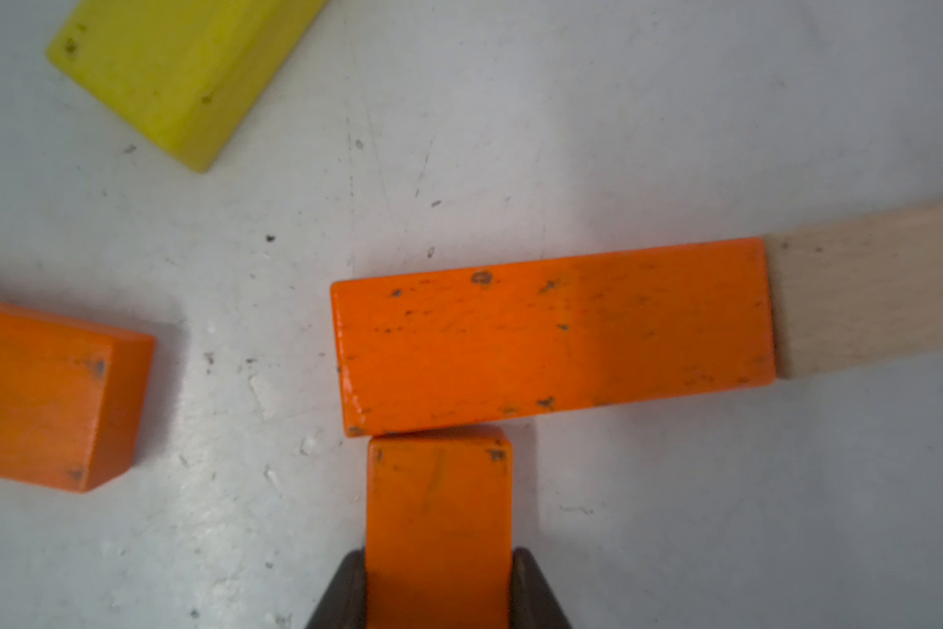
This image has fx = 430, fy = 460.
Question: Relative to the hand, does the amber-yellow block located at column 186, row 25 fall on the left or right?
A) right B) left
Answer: B

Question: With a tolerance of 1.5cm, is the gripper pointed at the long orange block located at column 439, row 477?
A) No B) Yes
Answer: A

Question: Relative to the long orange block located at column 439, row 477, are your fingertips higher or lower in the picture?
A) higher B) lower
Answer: B

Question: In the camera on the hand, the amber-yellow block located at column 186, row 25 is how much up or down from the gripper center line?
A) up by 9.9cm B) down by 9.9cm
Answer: A

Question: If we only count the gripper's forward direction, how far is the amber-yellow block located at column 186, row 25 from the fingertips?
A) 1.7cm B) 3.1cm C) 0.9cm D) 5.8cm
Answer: B

